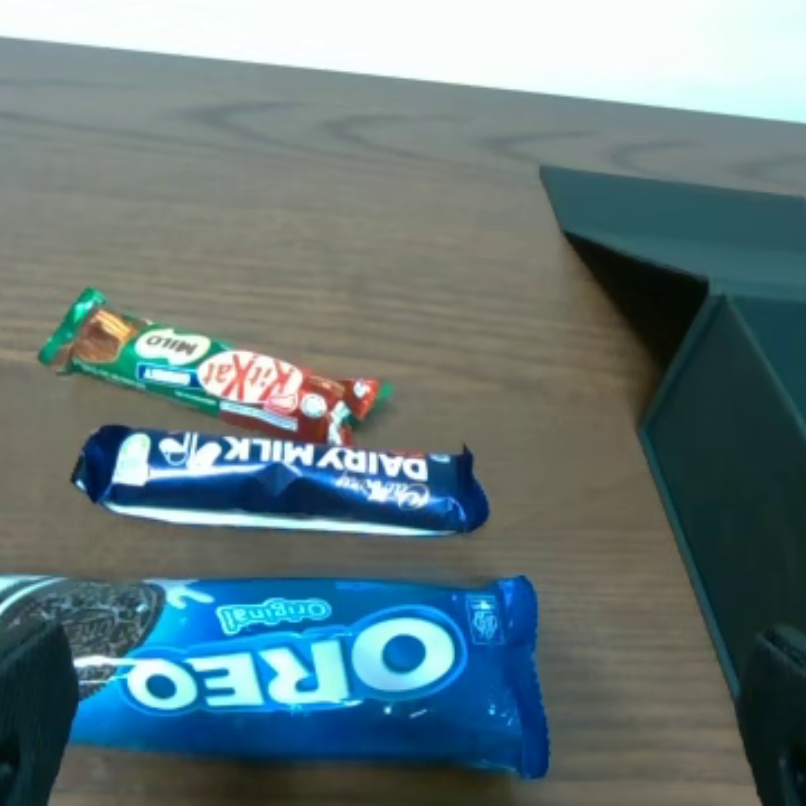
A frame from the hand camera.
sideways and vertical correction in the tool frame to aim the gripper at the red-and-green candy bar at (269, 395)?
To line the gripper up with the red-and-green candy bar at (269, 395) in its own frame, it should move 2.0 inches left and 1.9 inches down.

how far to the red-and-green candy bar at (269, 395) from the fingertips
The distance from the fingertips to the red-and-green candy bar at (269, 395) is 7.7 inches.

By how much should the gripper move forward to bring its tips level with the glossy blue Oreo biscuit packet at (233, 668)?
The along-axis distance from the fingertips to the glossy blue Oreo biscuit packet at (233, 668) works out to 2.6 inches.

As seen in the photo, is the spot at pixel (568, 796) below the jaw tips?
Yes.

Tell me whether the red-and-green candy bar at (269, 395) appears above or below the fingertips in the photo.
The red-and-green candy bar at (269, 395) appears above the fingertips in the photo.

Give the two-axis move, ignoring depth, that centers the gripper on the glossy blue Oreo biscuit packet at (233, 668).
Getting the TCP in line with the glossy blue Oreo biscuit packet at (233, 668) takes 1.7 inches left and 2.8 inches down.

